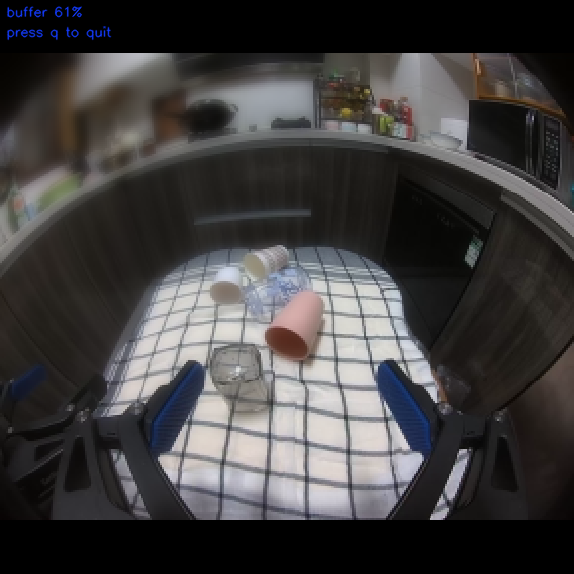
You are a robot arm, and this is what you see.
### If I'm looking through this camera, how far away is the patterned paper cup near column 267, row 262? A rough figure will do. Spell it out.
four hundred sixty-five millimetres

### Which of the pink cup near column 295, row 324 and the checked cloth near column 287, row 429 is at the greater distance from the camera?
the pink cup

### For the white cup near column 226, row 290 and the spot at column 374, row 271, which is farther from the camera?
the spot at column 374, row 271

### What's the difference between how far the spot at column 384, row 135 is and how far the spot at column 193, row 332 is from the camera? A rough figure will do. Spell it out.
four hundred twenty-seven millimetres

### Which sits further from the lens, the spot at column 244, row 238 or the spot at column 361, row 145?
the spot at column 244, row 238

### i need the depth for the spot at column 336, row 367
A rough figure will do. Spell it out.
three hundred thirty-five millimetres

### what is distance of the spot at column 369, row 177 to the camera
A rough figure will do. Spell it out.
eight hundred sixty-three millimetres

